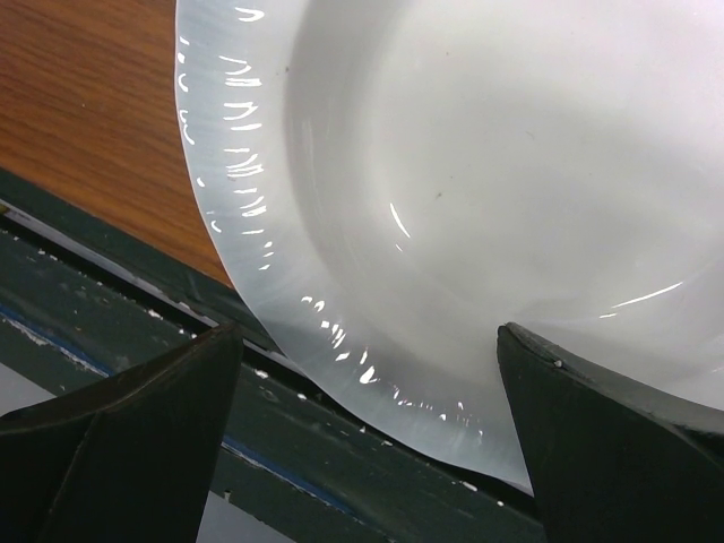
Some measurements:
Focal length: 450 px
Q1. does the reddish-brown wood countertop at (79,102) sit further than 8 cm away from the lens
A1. yes

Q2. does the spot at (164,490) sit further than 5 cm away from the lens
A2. yes

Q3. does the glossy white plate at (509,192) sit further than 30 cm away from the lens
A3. no

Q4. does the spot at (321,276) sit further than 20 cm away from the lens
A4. no

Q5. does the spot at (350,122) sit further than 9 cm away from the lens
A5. yes

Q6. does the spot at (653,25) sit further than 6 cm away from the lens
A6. yes

